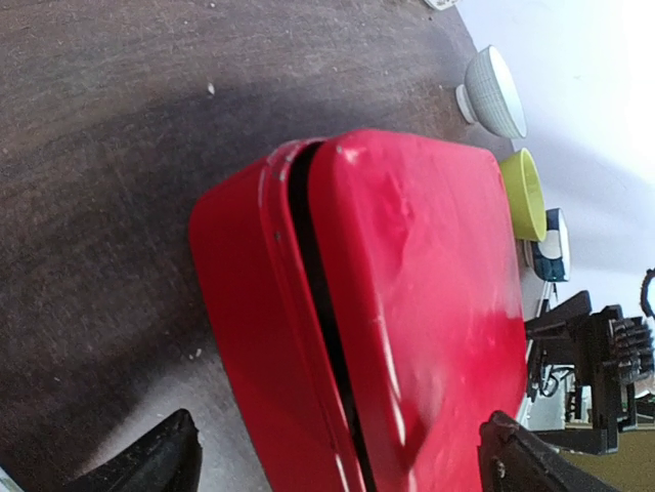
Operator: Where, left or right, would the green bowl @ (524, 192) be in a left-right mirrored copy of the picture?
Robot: Left
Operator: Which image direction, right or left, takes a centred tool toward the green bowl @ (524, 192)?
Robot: Right
